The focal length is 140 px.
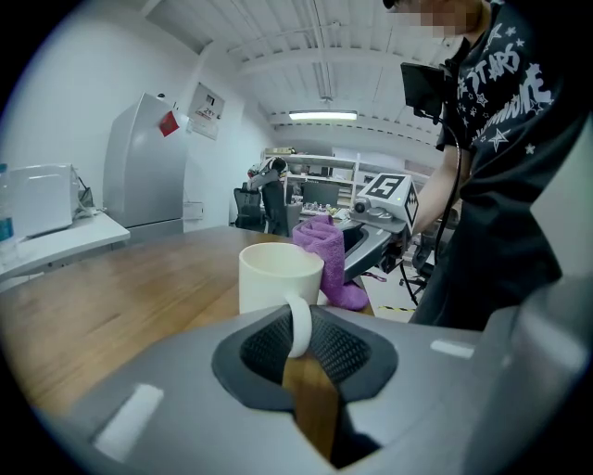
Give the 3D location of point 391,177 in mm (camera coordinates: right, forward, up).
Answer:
(149, 194, 95)

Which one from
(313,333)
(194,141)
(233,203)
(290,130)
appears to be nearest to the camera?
(313,333)

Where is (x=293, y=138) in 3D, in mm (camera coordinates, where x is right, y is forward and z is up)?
(-156, 3138, 2482)

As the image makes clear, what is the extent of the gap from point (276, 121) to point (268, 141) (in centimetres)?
54.1

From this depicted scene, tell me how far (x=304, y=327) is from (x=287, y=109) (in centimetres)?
371.8

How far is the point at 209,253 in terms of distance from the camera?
33.3 cm

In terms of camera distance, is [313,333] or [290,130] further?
[290,130]

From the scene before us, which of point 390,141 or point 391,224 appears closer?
point 391,224

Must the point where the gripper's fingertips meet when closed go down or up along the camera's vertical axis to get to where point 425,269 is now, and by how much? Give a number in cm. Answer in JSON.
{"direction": "down", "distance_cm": 36.5}

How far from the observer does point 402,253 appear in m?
0.191

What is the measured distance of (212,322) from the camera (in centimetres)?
14.7

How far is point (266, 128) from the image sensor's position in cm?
269.5

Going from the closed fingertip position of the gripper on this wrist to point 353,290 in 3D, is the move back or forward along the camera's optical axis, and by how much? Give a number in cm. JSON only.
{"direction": "forward", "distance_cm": 6.7}

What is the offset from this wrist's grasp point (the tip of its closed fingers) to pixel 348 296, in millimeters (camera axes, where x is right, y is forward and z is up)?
(57, 59, -25)

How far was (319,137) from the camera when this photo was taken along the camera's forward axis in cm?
299.0

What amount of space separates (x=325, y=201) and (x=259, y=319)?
101.49 inches

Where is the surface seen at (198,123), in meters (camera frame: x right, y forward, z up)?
(-1.155, 1.138, 1.292)

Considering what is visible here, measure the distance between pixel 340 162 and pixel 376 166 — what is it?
77.1cm

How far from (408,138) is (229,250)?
4176mm

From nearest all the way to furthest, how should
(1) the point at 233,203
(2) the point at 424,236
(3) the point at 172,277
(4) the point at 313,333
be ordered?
(4) the point at 313,333, (3) the point at 172,277, (2) the point at 424,236, (1) the point at 233,203

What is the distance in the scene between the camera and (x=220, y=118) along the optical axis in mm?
1403

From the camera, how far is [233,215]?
2.297 metres

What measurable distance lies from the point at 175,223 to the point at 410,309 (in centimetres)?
265.9

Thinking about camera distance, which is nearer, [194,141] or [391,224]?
[391,224]

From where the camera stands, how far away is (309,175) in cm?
282.4

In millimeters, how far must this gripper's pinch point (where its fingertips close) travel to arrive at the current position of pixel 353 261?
84

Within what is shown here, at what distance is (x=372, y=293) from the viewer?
171.5cm
